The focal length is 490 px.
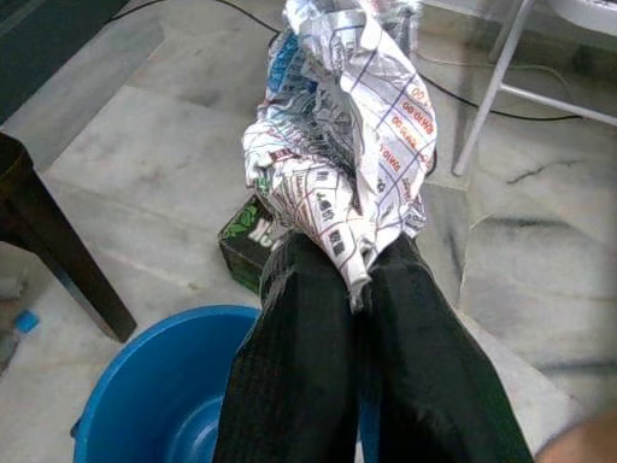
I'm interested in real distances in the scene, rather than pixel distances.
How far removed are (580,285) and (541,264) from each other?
0.236 feet

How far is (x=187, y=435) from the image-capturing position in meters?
0.69

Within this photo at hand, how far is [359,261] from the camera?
69mm

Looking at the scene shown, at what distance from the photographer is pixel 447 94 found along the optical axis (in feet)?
3.55

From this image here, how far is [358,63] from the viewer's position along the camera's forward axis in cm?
7.8

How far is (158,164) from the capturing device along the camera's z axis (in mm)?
944

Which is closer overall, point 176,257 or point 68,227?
point 68,227

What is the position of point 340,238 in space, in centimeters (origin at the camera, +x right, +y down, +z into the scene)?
(0.5, 0.1, 7.1)

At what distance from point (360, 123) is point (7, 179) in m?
0.44

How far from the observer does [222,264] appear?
2.780 feet

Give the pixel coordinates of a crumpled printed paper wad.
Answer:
(348, 138)

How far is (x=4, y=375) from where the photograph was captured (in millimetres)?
735

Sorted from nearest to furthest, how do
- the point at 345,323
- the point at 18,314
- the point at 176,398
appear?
the point at 345,323, the point at 176,398, the point at 18,314

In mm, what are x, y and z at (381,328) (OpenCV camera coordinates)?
(9, 12, 63)

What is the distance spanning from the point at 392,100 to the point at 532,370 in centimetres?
82.4

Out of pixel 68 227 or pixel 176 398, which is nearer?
pixel 68 227

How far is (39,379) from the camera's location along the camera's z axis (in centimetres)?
73.7

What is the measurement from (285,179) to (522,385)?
81.0cm
